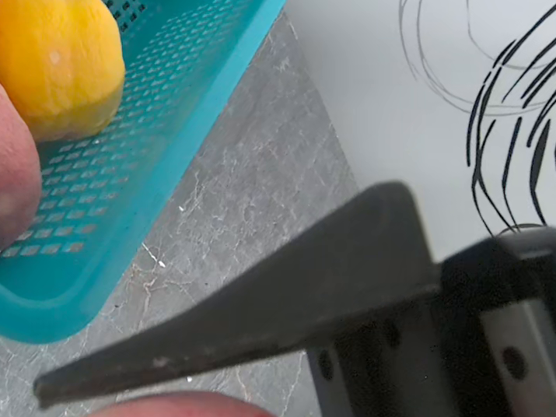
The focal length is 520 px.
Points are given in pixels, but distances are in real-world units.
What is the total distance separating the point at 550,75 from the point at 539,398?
55.3cm

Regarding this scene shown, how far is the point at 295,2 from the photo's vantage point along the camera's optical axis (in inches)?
25.87

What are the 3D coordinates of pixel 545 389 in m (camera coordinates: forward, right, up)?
(0.107, 0.046, -0.031)

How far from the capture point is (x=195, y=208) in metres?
0.403

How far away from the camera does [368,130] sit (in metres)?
0.685

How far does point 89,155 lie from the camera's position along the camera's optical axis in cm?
26.7

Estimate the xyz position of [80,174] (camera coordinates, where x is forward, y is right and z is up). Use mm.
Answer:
(250, -100, 16)

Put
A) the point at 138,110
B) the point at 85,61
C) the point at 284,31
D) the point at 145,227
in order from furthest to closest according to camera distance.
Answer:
the point at 284,31
the point at 138,110
the point at 85,61
the point at 145,227

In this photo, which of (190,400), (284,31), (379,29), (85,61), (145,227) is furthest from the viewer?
(379,29)

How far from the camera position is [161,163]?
0.227 m

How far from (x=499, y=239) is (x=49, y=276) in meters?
0.148

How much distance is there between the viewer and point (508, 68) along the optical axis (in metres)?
0.610

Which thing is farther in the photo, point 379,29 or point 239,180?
point 379,29

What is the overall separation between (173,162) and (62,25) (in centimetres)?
8.5

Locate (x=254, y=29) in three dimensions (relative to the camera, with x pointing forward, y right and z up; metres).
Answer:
(0.321, -0.017, 0.097)

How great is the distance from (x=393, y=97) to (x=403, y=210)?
0.581 meters

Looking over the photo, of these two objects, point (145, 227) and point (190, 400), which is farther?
point (145, 227)

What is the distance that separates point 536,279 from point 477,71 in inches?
21.68

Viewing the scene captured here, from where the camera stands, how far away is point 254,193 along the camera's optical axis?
1.550 ft

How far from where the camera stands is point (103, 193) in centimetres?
22.5

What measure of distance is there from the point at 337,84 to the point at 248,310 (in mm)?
608

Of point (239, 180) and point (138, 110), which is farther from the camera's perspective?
point (239, 180)

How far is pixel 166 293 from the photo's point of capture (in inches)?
13.97
